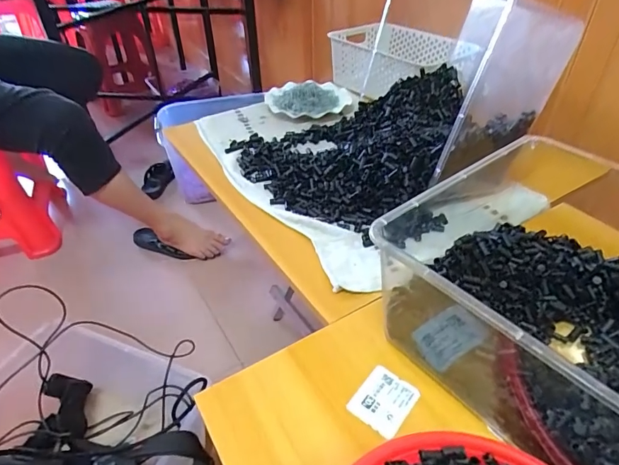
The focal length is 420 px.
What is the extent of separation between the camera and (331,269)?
53.5cm

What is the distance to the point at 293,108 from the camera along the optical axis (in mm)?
857

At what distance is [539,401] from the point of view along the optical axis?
362mm

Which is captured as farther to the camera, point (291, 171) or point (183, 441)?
point (291, 171)

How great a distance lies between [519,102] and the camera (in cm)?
60.1

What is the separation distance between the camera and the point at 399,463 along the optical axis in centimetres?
33.6

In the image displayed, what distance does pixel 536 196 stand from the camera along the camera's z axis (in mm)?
609

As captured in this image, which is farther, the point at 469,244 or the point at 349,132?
the point at 349,132

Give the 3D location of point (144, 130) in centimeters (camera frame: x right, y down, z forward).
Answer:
(-70.8, -43.5, 178.1)

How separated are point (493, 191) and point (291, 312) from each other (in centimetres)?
59.2

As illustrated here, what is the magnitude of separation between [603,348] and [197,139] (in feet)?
2.364

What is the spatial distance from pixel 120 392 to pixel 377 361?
1.630ft

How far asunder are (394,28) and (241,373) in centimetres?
86.8

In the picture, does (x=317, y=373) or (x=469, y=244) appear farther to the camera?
(x=469, y=244)

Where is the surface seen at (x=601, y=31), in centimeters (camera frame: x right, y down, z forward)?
(49.3, -33.9, 70.1)

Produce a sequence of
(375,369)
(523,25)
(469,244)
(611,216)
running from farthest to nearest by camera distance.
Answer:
(611,216) → (523,25) → (469,244) → (375,369)

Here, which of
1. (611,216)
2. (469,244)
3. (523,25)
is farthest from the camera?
(611,216)

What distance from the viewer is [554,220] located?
0.601m

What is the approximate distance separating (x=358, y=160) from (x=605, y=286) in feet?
1.172

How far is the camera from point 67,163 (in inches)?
43.63

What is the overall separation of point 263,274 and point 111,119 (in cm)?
146.8

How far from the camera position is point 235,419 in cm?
39.1

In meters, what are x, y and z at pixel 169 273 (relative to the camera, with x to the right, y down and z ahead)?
(-0.440, 0.130, 1.308)
